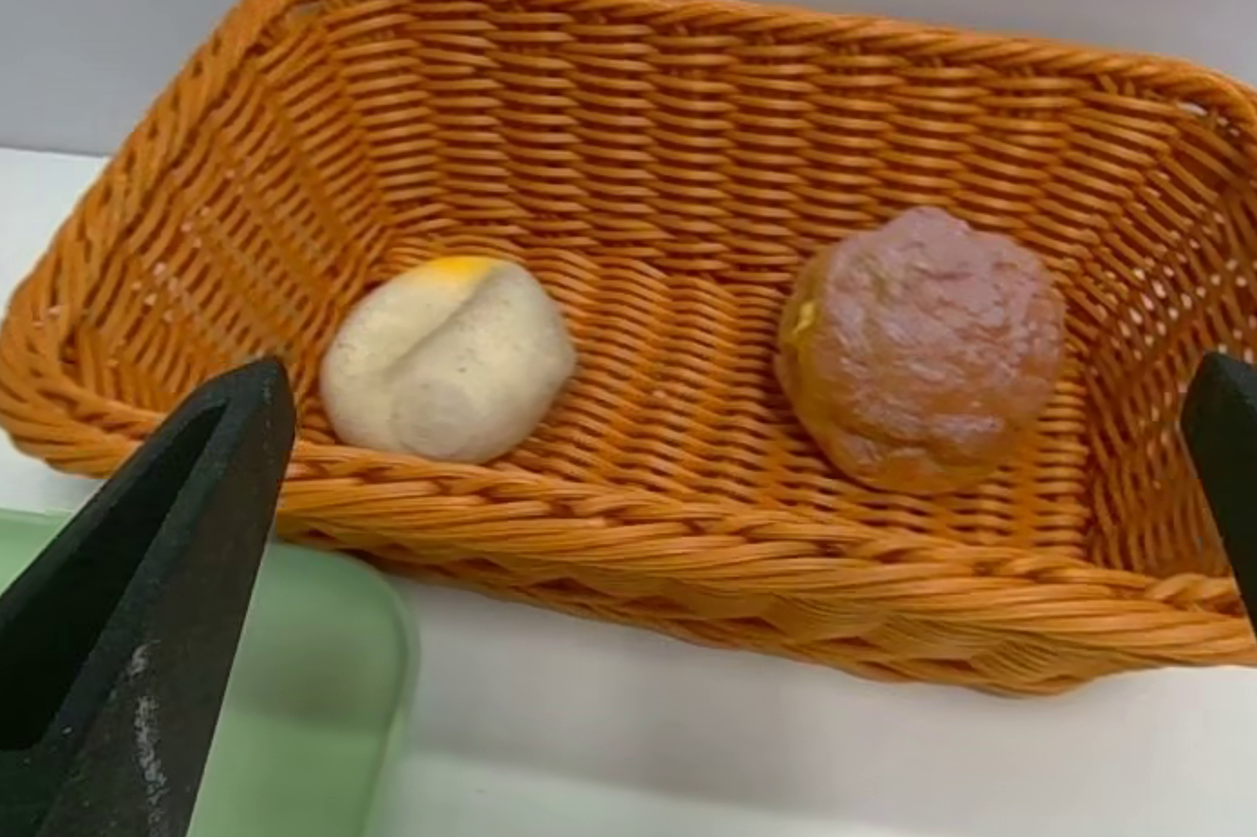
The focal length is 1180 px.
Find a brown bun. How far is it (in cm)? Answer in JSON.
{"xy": [925, 315], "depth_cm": 29.0}
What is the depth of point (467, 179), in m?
0.380
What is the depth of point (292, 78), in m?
0.340
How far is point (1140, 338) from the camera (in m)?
0.333
